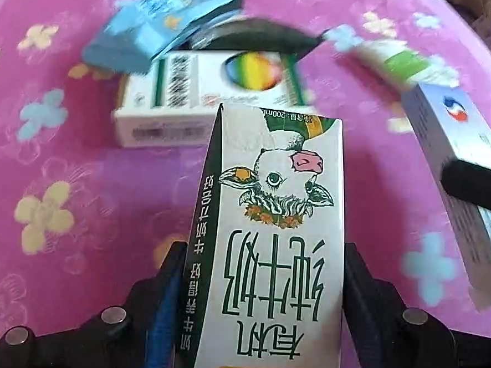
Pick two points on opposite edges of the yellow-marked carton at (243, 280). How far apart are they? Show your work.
Actual span ≈ 4.8 cm
Edge pixels: (183, 278), (342, 285)
Span in pixels = √((342 − 183)² + (285 − 278)²) = 159 px
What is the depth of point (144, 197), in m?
0.169
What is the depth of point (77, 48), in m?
0.221
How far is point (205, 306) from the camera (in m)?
0.090
